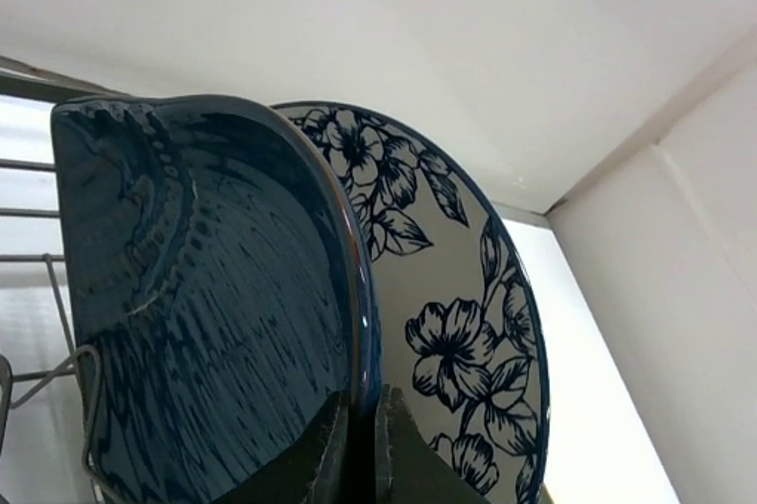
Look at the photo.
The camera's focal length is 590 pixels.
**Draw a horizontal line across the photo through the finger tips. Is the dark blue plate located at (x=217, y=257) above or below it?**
Above

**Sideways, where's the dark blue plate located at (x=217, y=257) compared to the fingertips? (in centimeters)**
Left by 4.8 cm

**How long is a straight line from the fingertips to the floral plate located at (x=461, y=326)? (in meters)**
0.053 m

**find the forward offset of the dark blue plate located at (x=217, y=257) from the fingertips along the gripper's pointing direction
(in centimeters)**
5.4 cm

